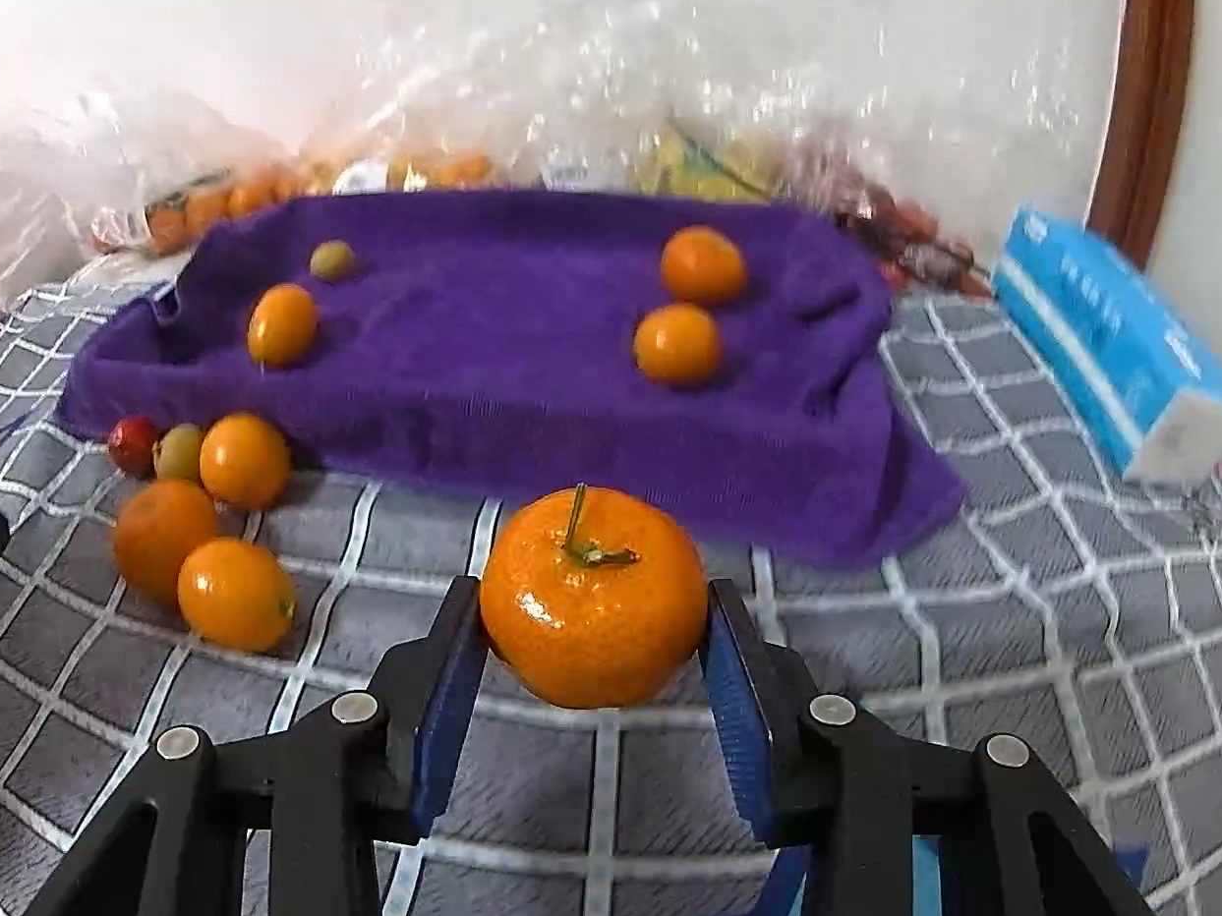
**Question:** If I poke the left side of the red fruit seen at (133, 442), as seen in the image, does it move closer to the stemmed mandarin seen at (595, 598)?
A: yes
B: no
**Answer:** A: yes

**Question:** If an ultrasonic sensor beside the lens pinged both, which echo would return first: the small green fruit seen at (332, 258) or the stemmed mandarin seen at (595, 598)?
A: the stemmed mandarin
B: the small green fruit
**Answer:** A: the stemmed mandarin

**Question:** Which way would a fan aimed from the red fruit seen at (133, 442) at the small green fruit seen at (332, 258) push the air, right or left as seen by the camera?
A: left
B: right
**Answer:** B: right

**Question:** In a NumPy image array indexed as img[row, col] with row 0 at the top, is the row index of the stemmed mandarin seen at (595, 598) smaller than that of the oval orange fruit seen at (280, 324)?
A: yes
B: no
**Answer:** B: no

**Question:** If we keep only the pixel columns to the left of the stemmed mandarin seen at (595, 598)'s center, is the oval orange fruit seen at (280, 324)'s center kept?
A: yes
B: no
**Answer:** A: yes

